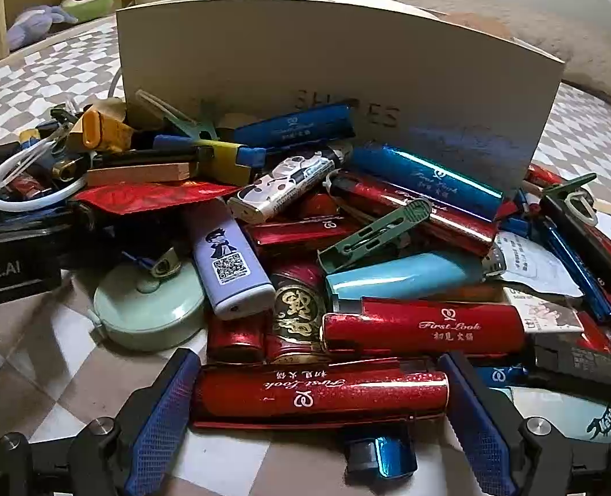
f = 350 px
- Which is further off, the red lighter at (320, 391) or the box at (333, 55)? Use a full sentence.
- Of the red lighter at (320, 391) and the box at (333, 55), the one sitting further away is the box.
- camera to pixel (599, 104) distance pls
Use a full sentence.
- The z-distance from the camera to pixel (599, 104) is 26.4 inches.
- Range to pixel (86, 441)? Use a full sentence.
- Measured from the camera, pixel (86, 441) is 2.4 inches away.
